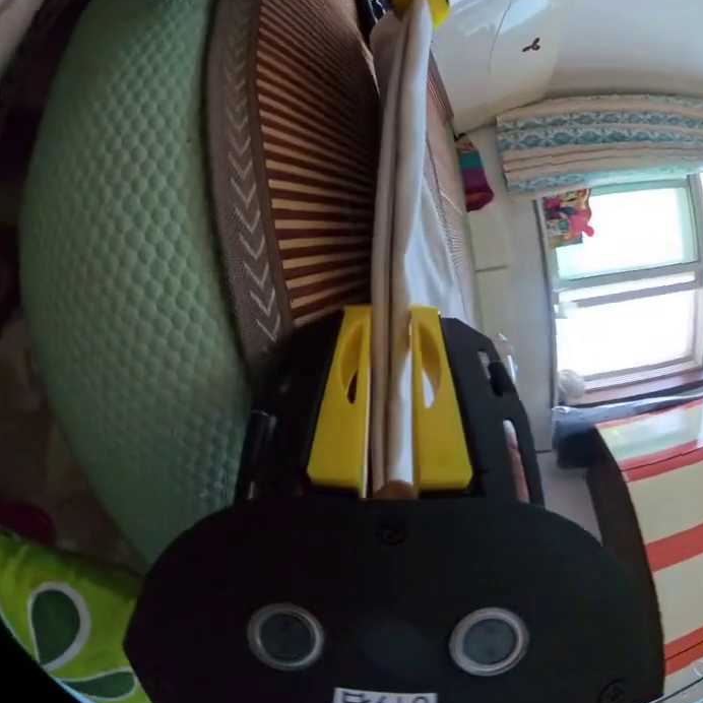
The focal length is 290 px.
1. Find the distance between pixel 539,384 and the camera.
234.9 cm
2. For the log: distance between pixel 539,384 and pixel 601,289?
119.7 cm
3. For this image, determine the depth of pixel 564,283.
209.5 cm
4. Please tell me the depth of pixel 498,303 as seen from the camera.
229.7 cm
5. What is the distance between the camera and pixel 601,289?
210.9 cm
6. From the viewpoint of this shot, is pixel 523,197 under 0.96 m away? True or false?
false
